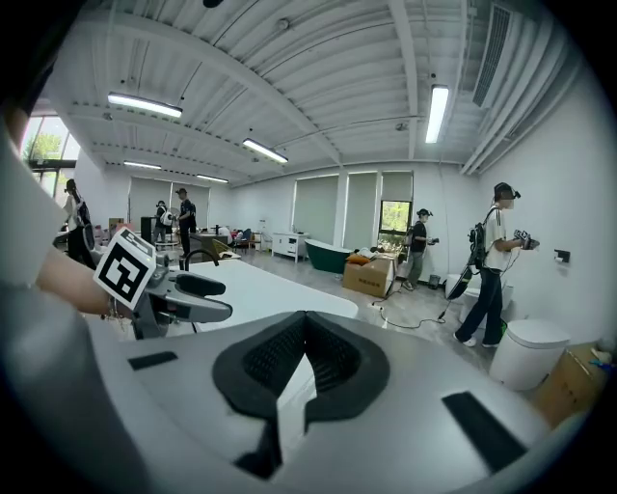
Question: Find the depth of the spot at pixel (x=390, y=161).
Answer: 293 cm

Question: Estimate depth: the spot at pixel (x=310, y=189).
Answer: 416 cm

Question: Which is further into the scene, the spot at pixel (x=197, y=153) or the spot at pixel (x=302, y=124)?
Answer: The spot at pixel (x=197, y=153)

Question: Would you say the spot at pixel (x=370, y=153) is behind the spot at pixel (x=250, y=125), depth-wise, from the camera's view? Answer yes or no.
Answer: Yes

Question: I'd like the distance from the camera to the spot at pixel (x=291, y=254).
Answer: 403 cm

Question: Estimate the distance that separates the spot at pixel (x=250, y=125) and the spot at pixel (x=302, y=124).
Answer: 107 cm

